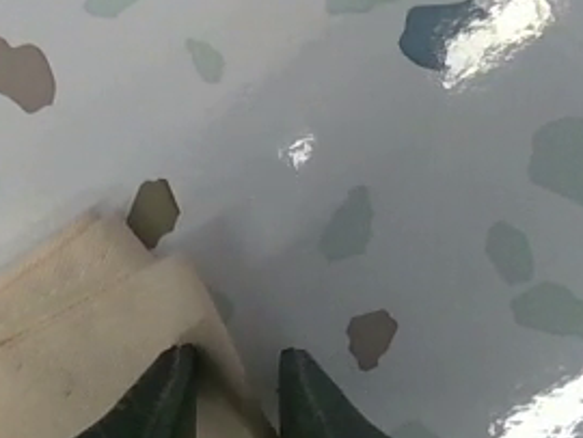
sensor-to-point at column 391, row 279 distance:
5.9 inches
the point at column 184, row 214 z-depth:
5.9 inches
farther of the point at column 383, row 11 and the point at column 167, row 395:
The point at column 383, row 11
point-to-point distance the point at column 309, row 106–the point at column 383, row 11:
0.8 inches
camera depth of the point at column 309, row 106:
5.8 inches
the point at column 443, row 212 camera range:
5.8 inches
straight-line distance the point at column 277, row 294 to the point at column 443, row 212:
1.3 inches
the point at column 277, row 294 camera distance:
6.0 inches
